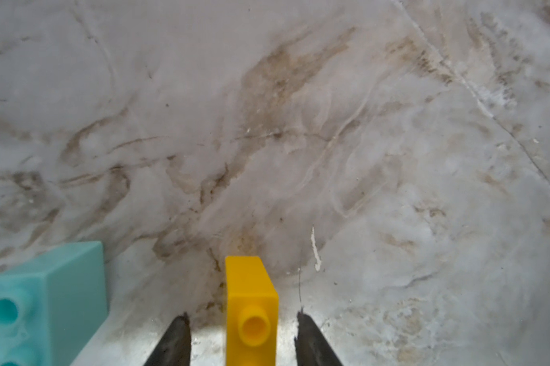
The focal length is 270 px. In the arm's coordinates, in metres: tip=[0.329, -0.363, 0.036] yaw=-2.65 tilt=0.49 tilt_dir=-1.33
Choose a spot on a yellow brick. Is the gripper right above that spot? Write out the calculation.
Yellow brick: pixel (249, 301)
Going straight down, the gripper lands at: (244, 329)
Offset right in the image ≈ 0.000 m
Offset up in the image ≈ 0.016 m
Image right, in the arm's axes = (cos(yaw), sin(yaw)) = (cos(-2.65), sin(-2.65)) = (-0.882, -0.472)
Image up, in the arm's axes = (-sin(yaw), cos(yaw)) = (0.472, -0.882)
Move = offset right * image right + offset up * image up = 0.000 * (-0.882, -0.472) + 0.016 * (0.472, -0.882) = (0.008, -0.014) m
New position = tip + move = (0.329, -0.363) + (0.008, -0.014) = (0.337, -0.377) m
Distance to move = sqrt(0.008^2 + (-0.014)^2) = 0.016 m
Lined up (within 0.02 m)? 0.016 < 0.02, so yes
